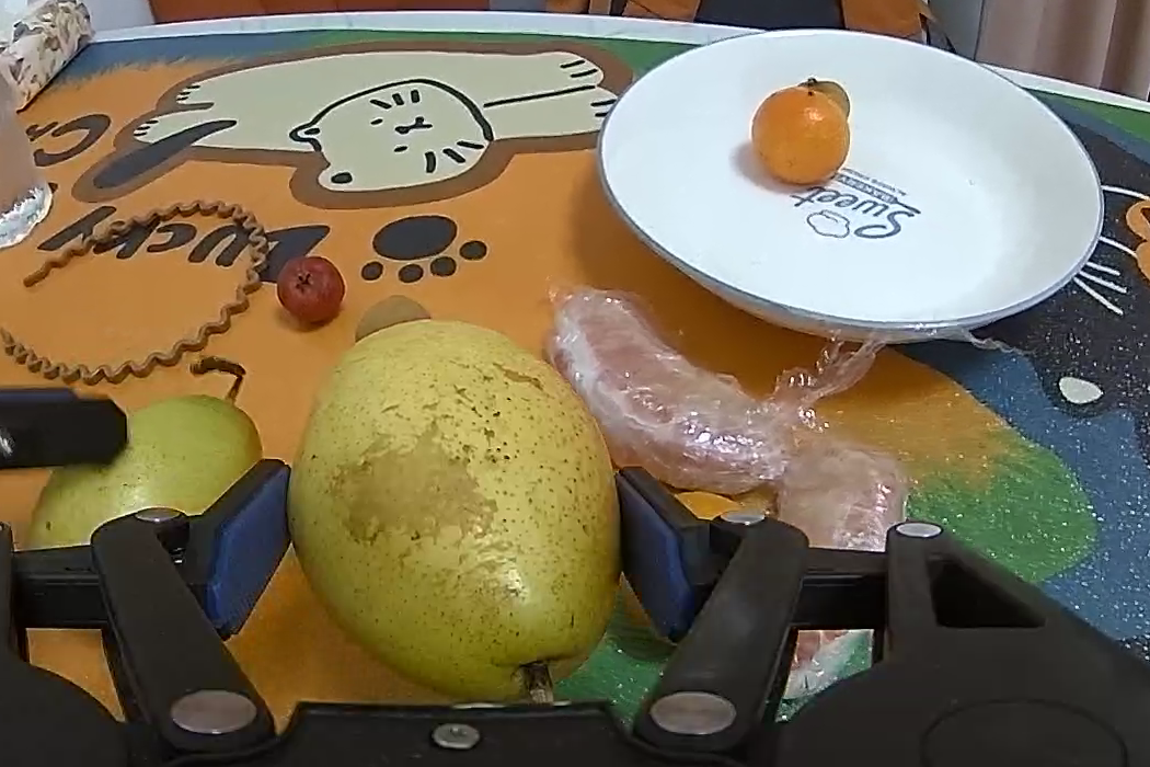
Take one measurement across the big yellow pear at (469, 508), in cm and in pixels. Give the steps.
True span: about 5.1 cm
Endpoints: (288, 508), (618, 508)
Apparent span = 618 - 288 = 330 px
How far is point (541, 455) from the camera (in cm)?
11.8
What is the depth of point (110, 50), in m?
0.669
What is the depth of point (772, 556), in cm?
8.5
